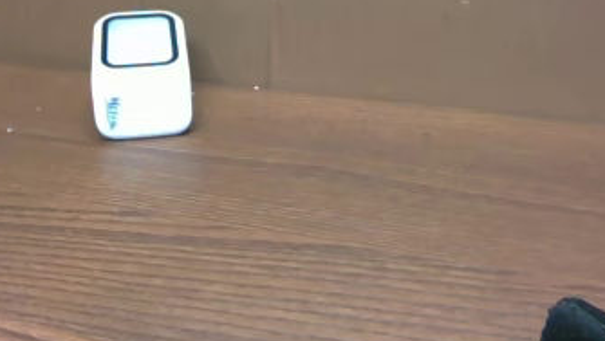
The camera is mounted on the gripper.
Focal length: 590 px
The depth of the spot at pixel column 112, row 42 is 54 cm.
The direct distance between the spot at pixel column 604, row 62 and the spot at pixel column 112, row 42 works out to 47 cm.
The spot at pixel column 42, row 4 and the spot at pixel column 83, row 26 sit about 6 cm from each other.
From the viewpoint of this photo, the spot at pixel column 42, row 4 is 66 cm away.
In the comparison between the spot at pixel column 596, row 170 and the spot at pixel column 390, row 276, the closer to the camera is the spot at pixel column 390, row 276.
